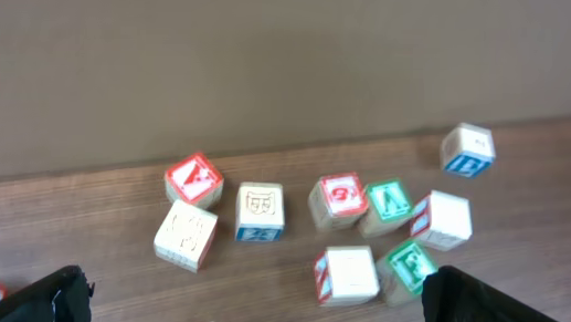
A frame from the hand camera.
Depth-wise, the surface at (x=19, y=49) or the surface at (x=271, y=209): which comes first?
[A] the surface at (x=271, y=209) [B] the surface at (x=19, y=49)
B
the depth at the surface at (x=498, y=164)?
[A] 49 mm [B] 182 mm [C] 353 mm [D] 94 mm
C
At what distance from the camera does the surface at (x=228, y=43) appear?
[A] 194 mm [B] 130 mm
A
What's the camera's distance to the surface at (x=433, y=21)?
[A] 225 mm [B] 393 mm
A
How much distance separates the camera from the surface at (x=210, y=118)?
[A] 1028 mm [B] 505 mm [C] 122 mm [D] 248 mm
D
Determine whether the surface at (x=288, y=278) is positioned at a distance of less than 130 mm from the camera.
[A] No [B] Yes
A
